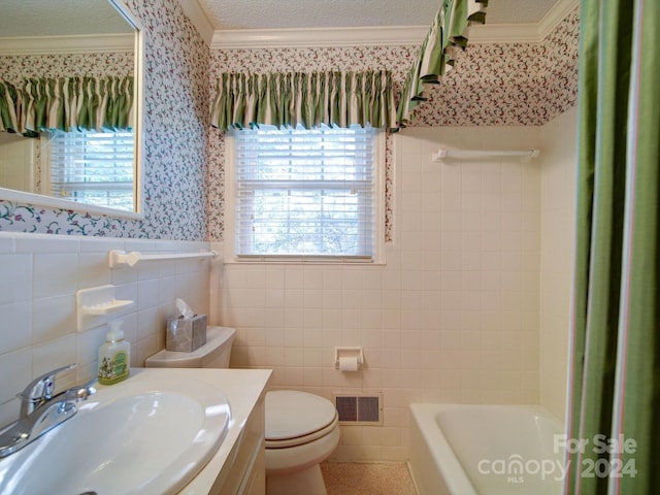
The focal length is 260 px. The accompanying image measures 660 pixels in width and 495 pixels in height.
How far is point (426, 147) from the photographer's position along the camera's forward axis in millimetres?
1579

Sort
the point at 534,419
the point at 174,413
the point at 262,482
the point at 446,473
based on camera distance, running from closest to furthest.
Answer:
the point at 174,413, the point at 262,482, the point at 446,473, the point at 534,419

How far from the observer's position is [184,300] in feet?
4.33

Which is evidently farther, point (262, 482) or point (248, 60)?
point (248, 60)

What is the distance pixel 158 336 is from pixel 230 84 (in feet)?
4.60

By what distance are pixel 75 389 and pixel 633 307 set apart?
3.60ft

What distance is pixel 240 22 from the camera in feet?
4.96

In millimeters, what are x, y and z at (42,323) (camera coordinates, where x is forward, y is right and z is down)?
(674, -739, 195)

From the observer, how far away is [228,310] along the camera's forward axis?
159cm

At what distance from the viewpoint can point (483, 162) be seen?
1.57 meters

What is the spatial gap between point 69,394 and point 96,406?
0.27 feet

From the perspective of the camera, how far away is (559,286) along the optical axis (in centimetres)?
143

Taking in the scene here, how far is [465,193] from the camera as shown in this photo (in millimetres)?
1571

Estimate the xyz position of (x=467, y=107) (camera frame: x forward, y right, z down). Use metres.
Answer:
(1.57, 0.83, -0.84)

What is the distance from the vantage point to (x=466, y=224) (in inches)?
61.9

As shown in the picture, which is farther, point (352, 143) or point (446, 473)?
point (352, 143)

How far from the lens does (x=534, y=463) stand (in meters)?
1.40

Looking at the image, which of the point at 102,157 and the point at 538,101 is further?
the point at 538,101

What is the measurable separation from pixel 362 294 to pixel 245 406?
39.1 inches

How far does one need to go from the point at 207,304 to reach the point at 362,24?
1.88 meters

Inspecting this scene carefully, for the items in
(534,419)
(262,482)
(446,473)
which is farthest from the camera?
(534,419)

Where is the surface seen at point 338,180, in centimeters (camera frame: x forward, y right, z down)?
(163, 5, -41)

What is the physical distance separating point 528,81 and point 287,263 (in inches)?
70.2
